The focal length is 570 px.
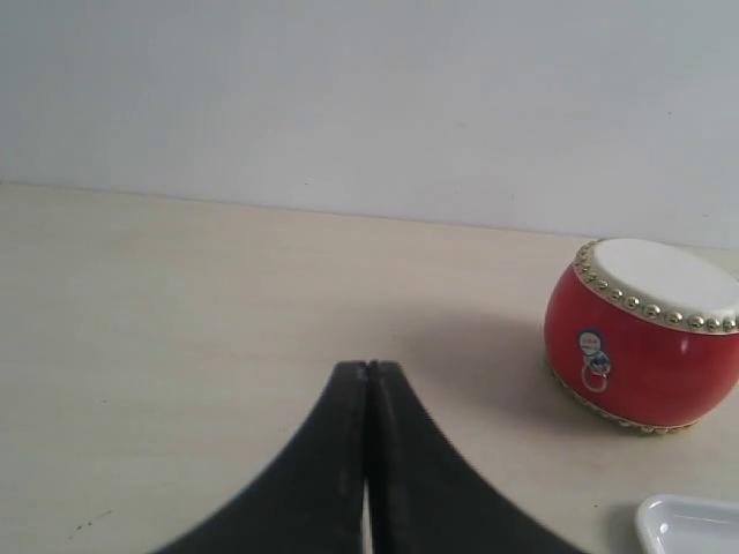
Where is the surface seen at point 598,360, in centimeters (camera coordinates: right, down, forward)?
(16.0, 7.6, 39.6)

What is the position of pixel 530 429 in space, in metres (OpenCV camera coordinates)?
(0.116, 0.127, 0.405)

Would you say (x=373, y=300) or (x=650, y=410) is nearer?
(x=650, y=410)

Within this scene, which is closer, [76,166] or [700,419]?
[700,419]

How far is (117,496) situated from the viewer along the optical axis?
0.320m

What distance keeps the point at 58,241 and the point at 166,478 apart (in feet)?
1.069

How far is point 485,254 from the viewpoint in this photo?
65.1 centimetres

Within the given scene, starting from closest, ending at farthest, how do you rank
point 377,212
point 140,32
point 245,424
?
point 245,424, point 140,32, point 377,212

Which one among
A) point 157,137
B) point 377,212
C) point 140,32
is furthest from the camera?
point 377,212

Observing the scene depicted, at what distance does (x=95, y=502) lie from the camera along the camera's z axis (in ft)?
1.034

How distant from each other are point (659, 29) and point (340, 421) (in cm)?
66.2

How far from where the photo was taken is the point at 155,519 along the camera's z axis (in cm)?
31.0

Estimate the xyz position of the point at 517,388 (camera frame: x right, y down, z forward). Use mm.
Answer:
(117, 107, 444)

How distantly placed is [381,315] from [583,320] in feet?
0.579

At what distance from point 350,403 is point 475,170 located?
2.018ft

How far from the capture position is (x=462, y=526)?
6.4cm

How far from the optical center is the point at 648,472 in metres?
0.384

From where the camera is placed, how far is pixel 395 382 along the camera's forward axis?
0.344 feet

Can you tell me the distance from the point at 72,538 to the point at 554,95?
23.49 inches

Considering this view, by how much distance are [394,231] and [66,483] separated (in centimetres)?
43.6

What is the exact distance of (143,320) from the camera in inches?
18.28

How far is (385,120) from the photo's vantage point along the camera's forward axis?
65.0 cm

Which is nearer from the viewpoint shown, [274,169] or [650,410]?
[650,410]
